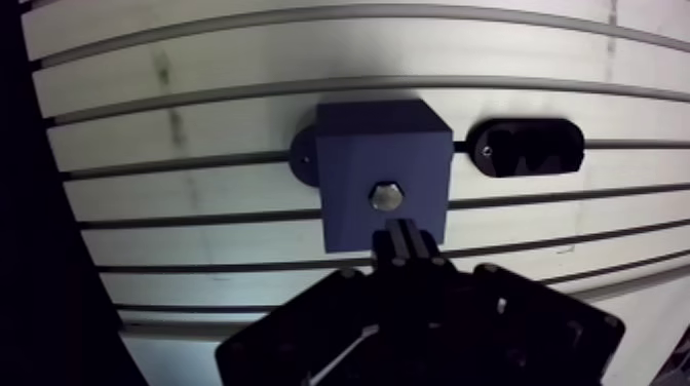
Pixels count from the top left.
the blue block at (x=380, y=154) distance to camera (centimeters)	21.1
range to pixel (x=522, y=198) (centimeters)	31.1
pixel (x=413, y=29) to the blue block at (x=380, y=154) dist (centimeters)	9.9
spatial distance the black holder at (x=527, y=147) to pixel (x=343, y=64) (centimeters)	15.0
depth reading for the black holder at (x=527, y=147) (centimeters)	27.0
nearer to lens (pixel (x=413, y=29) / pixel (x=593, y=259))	pixel (x=413, y=29)
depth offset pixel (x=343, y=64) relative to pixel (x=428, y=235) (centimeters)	9.0
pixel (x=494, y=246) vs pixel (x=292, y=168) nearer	pixel (x=292, y=168)
